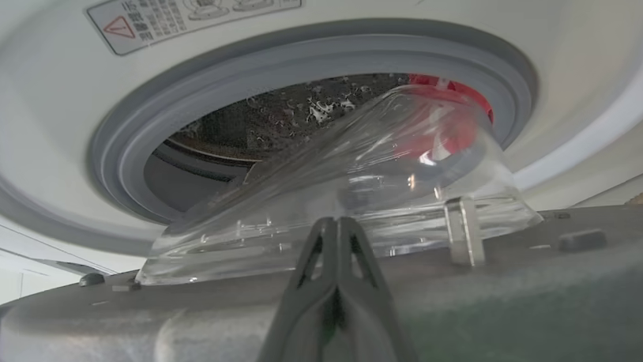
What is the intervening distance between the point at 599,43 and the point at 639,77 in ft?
0.138

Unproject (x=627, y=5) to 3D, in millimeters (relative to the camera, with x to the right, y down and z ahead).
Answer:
(128, -73, 169)

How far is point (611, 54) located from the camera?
0.682ft

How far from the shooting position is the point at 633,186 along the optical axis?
0.377 m

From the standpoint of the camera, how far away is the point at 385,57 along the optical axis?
188 millimetres

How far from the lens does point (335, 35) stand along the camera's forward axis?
180 mm

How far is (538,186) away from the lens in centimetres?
36.9

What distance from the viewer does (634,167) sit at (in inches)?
13.59

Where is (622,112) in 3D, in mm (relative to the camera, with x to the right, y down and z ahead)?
(192, -44, 253)

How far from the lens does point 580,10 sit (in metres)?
0.176

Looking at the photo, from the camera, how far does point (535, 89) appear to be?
0.239 m

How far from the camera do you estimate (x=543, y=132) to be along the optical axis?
0.963 feet

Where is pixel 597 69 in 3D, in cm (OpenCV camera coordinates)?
(15.3, -6.2, 22.3)
